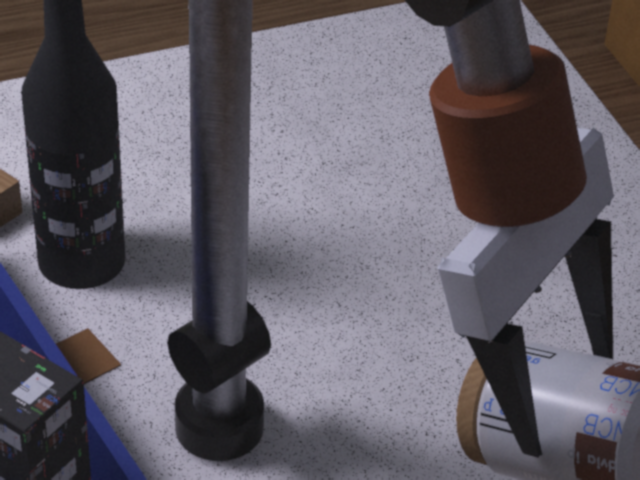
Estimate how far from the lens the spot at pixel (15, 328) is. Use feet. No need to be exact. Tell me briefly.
Depth: 5 ft.
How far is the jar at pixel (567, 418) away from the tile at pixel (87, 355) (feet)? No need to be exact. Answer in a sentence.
That's roughly 2 ft.
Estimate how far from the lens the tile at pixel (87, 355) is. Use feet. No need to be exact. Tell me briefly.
Approximately 5 ft.
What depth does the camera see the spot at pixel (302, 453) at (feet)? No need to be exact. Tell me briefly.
Somewhere near 5 ft.
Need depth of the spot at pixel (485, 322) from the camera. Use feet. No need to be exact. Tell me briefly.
Around 3 ft.
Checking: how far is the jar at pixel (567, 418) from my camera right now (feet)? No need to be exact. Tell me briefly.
Looks like 3 ft.
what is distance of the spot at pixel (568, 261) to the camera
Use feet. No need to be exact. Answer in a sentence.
Its depth is about 3 ft.
